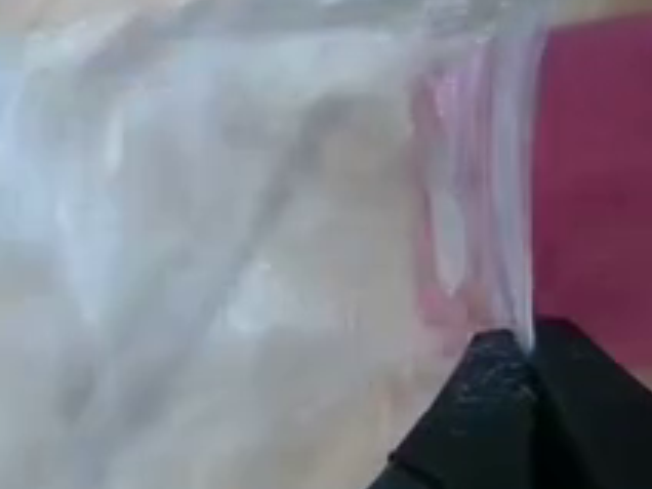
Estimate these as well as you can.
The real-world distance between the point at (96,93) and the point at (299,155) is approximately 7 cm.
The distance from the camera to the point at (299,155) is 23 cm.
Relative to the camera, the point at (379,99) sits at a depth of 23 cm.
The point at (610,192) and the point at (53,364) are 13 cm apart.
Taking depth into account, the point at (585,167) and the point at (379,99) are 11 cm apart.
